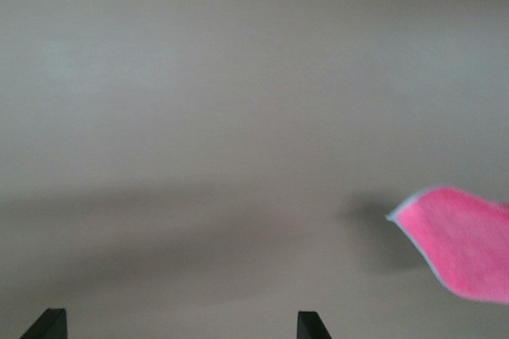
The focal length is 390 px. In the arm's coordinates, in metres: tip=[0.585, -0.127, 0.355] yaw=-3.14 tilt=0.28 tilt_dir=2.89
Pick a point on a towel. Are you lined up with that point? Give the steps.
Towel: pixel (472, 245)
Going straight down, the gripper lands at: (127, 179)
Gap right in the image: about 0.371 m
Gap up in the image: about -0.072 m
Image right, in the arm's axes = (cos(yaw), sin(yaw)) = (cos(-3.14), sin(-3.14)) = (-1.000, -0.002)
Image up, in the arm's axes = (-sin(yaw), cos(yaw)) = (0.002, -1.000)
Move = gap right * image right + gap up * image up = 0.371 * (-1.000, -0.002) + (-0.072) * (0.002, -1.000) = (-0.371, 0.071) m
Goal = tip + move = (0.585, -0.127) + (-0.371, 0.071) = (0.214, -0.056) m
Length of the move = sqrt((-0.371)^2 + 0.071^2) = 0.378 m
Lined up (within 0.02 m)? 0.378 >= 0.02, so no
